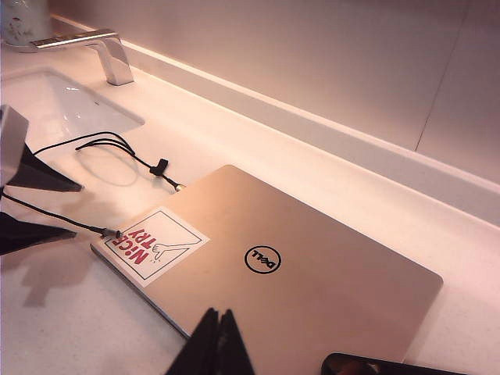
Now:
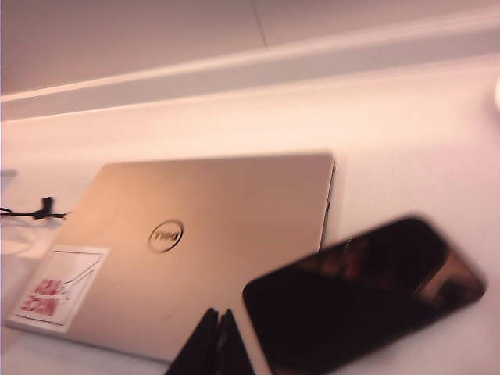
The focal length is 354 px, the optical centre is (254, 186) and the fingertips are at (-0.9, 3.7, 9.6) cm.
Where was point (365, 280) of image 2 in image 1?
out of view
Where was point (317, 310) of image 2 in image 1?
out of view
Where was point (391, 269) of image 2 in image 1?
out of view
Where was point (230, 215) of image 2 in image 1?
[327, 277]
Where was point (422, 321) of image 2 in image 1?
out of view
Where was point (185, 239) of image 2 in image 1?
[279, 272]
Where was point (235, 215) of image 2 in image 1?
[332, 280]
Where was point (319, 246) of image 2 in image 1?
[404, 358]
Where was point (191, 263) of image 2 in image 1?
[278, 298]
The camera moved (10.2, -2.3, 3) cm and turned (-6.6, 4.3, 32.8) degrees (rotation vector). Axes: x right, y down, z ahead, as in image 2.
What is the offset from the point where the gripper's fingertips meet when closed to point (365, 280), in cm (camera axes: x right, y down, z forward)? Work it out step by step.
Same point in image 1: out of view, so can't triangulate
Estimated depth ≈ 27.0 cm
Right of the camera = (x - centre x) · depth / focal length = (365 - 254) · 27.0 / 354 = 8.5 cm
Down from the camera = (y - centre y) · depth / focal length = (280 - 186) · 27.0 / 354 = 7.2 cm
Offset = (right, down, depth) - fingertips = (8.5, 7.2, 27.0) - (-0.9, 3.7, 9.6) = (9.4, 3.5, 17.4) cm
Between the fingers? no
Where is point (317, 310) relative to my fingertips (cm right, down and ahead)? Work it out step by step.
Same point in image 1: out of view, so can't triangulate
Estimated depth ≈ 26.2 cm
Right of the camera = (x - centre x) · depth / focal length = (317 - 254) · 26.2 / 354 = 4.7 cm
Down from the camera = (y - centre y) · depth / focal length = (310 - 186) · 26.2 / 354 = 9.2 cm
Offset = (right, down, depth) - fingertips = (4.7, 9.2, 26.2) - (-0.9, 3.7, 9.6) = (5.6, 5.5, 16.6) cm
Between the fingers? no
